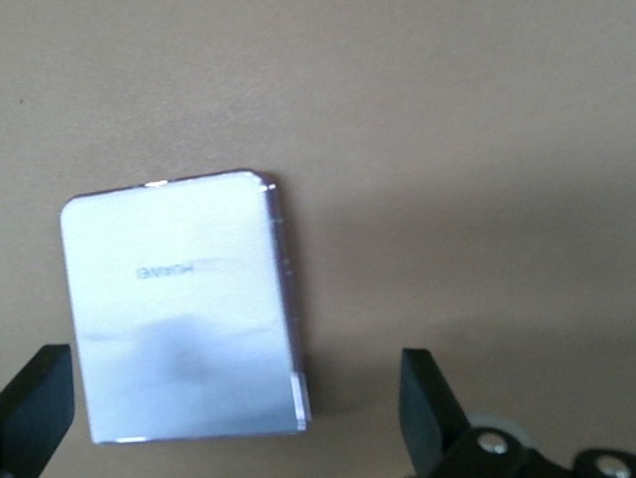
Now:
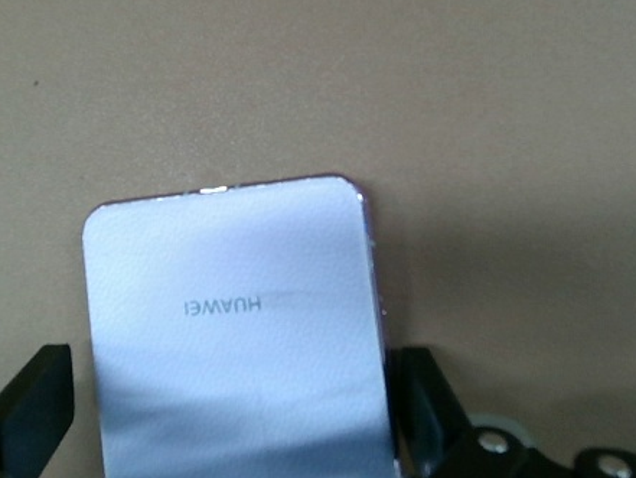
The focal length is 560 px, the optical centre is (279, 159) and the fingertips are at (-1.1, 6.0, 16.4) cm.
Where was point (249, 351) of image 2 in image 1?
[185, 304]
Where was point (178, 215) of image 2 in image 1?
[129, 204]
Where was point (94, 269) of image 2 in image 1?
[70, 246]
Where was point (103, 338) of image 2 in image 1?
[79, 298]
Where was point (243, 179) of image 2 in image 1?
[178, 175]
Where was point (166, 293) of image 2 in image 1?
[123, 263]
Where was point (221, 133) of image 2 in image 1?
[166, 137]
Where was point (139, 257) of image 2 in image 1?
[102, 237]
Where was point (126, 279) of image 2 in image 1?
[94, 253]
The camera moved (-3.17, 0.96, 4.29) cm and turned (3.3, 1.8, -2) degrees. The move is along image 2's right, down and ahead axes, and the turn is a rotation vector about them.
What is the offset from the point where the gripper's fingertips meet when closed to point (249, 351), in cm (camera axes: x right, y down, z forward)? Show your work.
In image 1: (185, 304)
Lens distortion: small
Corrected for the turn = (185, 304) rotated by (-3.3, -1.8, 2) degrees = (159, 336)
Shift in x = 159 - 249 = -90 px
Pixels from centre = 159 - 279 = -120 px
Depth = (focal length * move right - pixels from centre * move ahead) / shift = (560 * (-3.17) - (-120) * 4.29) / (-90) = (-1775.2 - (-514.8)) / (-90) = -1260.4 / (-90) = 14.0 cm
Right of the camera = (x - centre x) * depth / focal length = (249 - 279) * 14.0 / 560 = -0.8 cm
Down from the camera = (y - centre y) * depth / focal length = (351 - 159) * 14.0 / 560 = 4.8 cm
Offset = (right, down, depth) - fingertips = (-0.8, 4.8, 14.0) - (-1.1, 6.0, 16.4) = (0.3, -1.2, -2.4) cm
Between the fingers? maybe
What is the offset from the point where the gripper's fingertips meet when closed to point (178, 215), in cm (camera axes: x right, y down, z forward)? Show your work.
In image 1: (129, 204)
Lens distortion: small
Corrected for the turn = (129, 204) rotated by (-3.3, -1.8, 2) degrees = (107, 232)
Shift in x = 107 - 178 = -71 px
Pixels from centre = 107 - 279 = -172 px
Depth = (focal length * move right - pixels from centre * move ahead) / shift = (560 * (-3.17) - (-172) * 4.29) / (-71) = (-1775.2 - (-737.88)) / (-71) = -1037.32 / (-71) = 14.6 cm
Right of the camera = (x - centre x) * depth / focal length = (178 - 279) * 14.6 / 560 = -2.6 cm
Down from the camera = (y - centre y) * depth / focal length = (215 - 159) * 14.6 / 560 = 1.5 cm
Offset = (right, down, depth) - fingertips = (-2.6, 1.5, 14.6) - (-1.1, 6.0, 16.4) = (-1.5, -4.5, -1.8) cm
Between the fingers? no
